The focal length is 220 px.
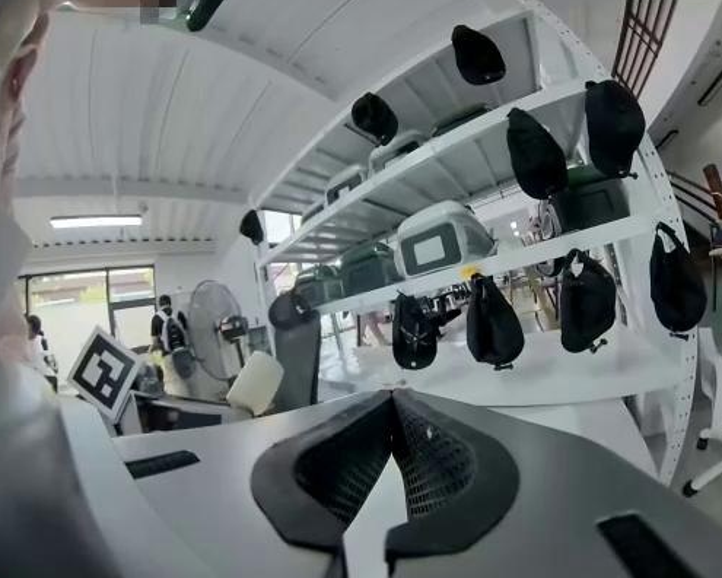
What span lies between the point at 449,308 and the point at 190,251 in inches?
179.74

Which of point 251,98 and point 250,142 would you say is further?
point 250,142

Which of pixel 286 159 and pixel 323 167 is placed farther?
pixel 286 159

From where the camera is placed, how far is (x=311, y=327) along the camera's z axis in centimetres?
91.9

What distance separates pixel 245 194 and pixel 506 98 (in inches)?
125.86

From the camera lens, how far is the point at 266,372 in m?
0.24

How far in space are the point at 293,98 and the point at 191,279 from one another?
3628 millimetres

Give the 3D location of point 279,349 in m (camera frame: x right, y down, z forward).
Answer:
(-0.438, 0.321, 1.141)

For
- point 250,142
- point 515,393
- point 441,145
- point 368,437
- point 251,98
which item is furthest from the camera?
point 250,142

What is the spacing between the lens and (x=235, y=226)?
11.201ft

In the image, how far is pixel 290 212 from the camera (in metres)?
1.71

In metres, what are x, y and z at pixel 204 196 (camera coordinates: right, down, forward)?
(-2.058, -1.176, 2.492)

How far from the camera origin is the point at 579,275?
344mm

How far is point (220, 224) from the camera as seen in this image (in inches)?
141.09

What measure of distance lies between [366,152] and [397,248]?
73.4 centimetres

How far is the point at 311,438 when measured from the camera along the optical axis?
0.07m

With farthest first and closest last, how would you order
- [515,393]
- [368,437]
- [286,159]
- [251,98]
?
1. [286,159]
2. [251,98]
3. [515,393]
4. [368,437]

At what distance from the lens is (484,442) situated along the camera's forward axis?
0.191ft

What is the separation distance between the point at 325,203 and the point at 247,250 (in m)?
4.01

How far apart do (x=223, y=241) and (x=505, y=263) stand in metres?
4.62

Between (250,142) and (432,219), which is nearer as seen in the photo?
(432,219)

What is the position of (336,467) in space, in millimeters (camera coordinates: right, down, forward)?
(-11, 67, 71)

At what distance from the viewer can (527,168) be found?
398mm
